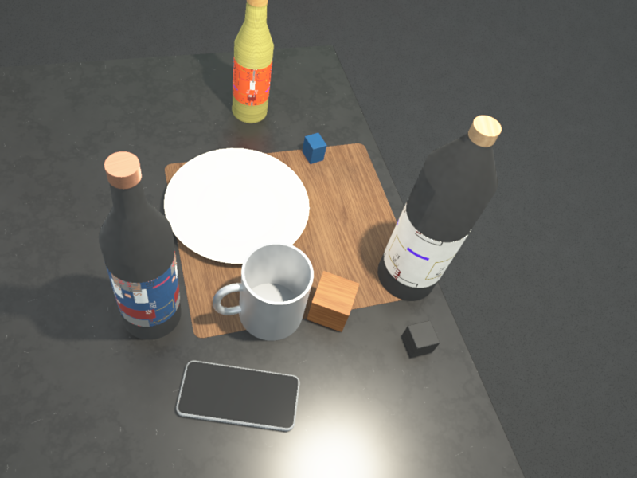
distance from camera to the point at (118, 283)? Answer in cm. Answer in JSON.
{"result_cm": 63.3}
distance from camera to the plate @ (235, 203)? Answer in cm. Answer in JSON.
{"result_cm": 88.1}
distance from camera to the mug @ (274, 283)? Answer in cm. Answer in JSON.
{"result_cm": 81.3}
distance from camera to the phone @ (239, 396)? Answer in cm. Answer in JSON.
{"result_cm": 71.5}
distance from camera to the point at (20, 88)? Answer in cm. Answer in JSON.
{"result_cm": 95.2}
